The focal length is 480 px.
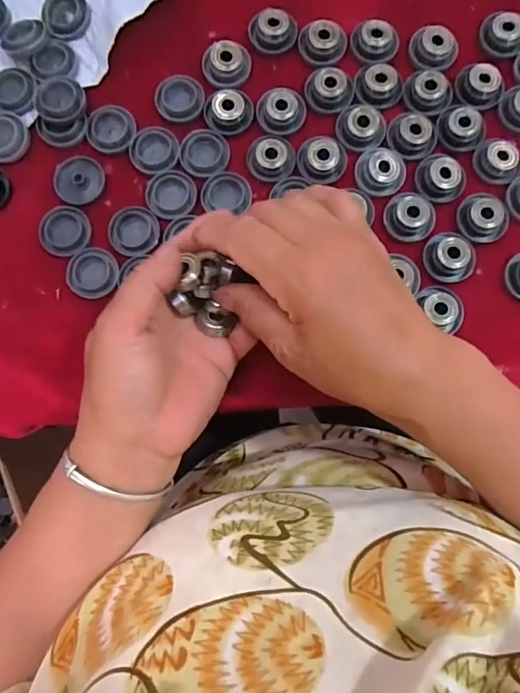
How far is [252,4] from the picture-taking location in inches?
14.13

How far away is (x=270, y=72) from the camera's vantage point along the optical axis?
0.345m

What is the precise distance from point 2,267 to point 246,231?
0.190 m

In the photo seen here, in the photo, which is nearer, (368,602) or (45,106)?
(368,602)

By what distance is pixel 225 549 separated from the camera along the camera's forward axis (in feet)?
0.788

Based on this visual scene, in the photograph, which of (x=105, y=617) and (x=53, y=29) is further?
(x=53, y=29)

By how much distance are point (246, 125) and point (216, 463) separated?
0.834 ft

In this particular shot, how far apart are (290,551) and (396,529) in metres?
0.054

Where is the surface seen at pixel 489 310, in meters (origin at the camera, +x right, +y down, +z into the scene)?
(0.151, -0.023, 0.319)

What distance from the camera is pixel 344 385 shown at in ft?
0.749

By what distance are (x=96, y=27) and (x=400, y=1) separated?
0.225m

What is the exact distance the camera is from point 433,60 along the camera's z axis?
0.344 meters

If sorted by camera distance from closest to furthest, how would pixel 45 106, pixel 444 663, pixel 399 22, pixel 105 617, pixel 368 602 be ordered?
pixel 444 663, pixel 368 602, pixel 105 617, pixel 45 106, pixel 399 22

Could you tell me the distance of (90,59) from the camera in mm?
346

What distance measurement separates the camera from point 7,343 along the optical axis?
1.041 ft

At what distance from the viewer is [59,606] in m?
0.255

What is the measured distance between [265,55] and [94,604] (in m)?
0.364

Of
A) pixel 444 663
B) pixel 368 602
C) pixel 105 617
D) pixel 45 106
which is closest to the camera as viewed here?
pixel 444 663

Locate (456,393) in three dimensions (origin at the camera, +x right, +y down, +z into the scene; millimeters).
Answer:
(94, 23, 232)

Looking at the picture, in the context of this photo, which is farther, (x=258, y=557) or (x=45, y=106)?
(x=45, y=106)

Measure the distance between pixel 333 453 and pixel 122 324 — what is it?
6.98 inches

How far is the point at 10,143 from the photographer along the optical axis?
33.3cm

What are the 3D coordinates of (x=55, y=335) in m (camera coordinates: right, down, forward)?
(-0.134, -0.007, 0.318)
